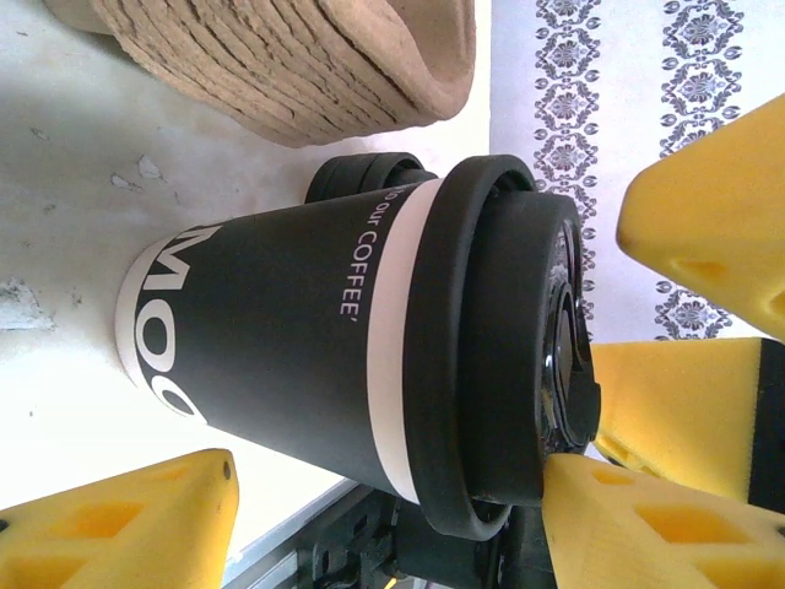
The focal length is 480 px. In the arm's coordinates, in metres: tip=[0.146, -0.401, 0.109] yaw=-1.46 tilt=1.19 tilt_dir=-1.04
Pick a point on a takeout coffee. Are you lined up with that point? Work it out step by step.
Takeout coffee: pixel (307, 331)
Where the gripper would land if lowered vertically: (305, 458)
Offset right in the image ~ -0.001 m
Offset up in the image ~ 0.027 m
Image right, in the arm's axes = (cos(yaw), sin(yaw)) = (cos(-1.46), sin(-1.46)) = (0.111, -0.994)
Image up, in the arm's axes = (-sin(yaw), cos(yaw)) = (0.994, 0.111)
Move = offset right * image right + offset up * image up = -0.001 * (0.111, -0.994) + 0.027 * (0.994, 0.111) = (0.027, 0.004) m
Goal = tip + move = (0.146, -0.401) + (0.027, 0.004) = (0.173, -0.397) m
Length of the move = sqrt(0.027**2 + 0.004**2) = 0.027 m
Lined up (within 0.02 m)? 0.027 >= 0.02, so no
